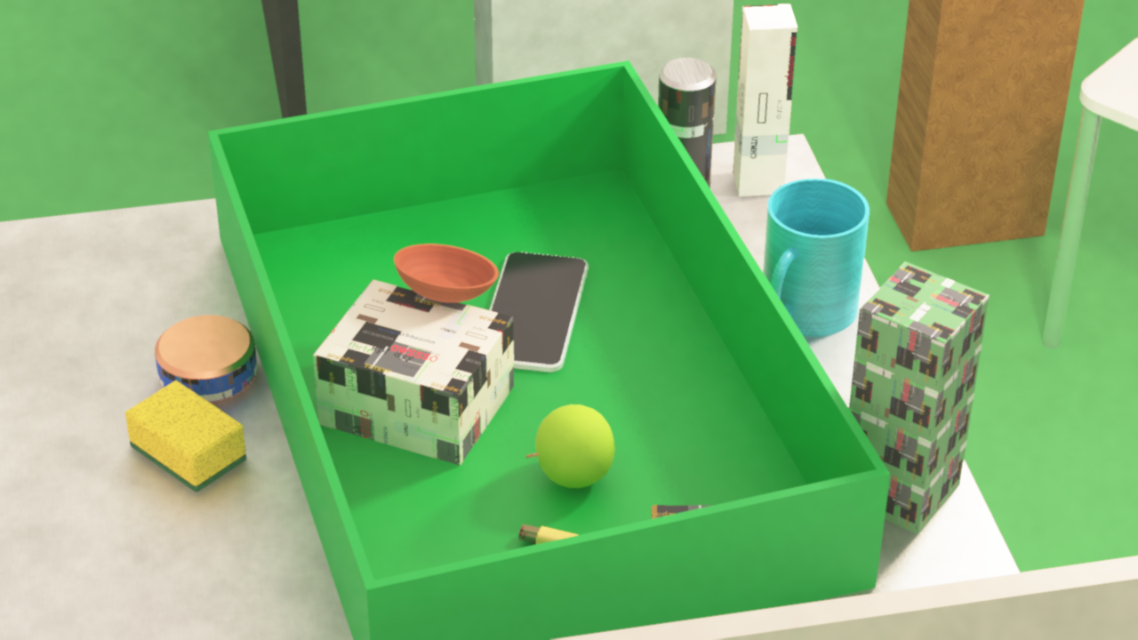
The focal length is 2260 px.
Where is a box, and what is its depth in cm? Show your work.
Pixel: (414, 372)
Opposite edges: (322, 343), (506, 397)
Span in the image = sqrt((506 - 322)**2 + (397 - 343)**2) = 192 px
Real span ~ 16.5 cm
Depth = focal length * real span / span in the image = 2260 * 16.5 / 192 = 194.2 cm
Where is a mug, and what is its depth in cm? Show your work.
Pixel: (813, 261)
Opposite edges: (763, 253), (863, 261)
Span in the image = sqrt((863 - 763)**2 + (261 - 253)**2) = 100 px
Real span ~ 8.7 cm
Depth = focal length * real span / span in the image = 2260 * 8.7 / 100 = 196.6 cm
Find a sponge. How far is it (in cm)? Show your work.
Pixel: (186, 436)
Opposite edges: (139, 402), (232, 468)
Span in the image = sqrt((232 - 139)**2 + (468 - 402)**2) = 114 px
Real span ~ 9.5 cm
Depth = focal length * real span / span in the image = 2260 * 9.5 / 114 = 188.3 cm
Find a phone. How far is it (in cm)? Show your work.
Pixel: (540, 306)
Opposite edges: (492, 298), (575, 320)
Span in the image = sqrt((575 - 492)**2 + (320 - 298)**2) = 86 px
Real span ~ 7.9 cm
Depth = focal length * real span / span in the image = 2260 * 7.9 / 86 = 207.6 cm
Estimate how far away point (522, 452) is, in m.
1.874
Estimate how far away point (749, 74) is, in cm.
207.6
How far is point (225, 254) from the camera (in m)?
2.087
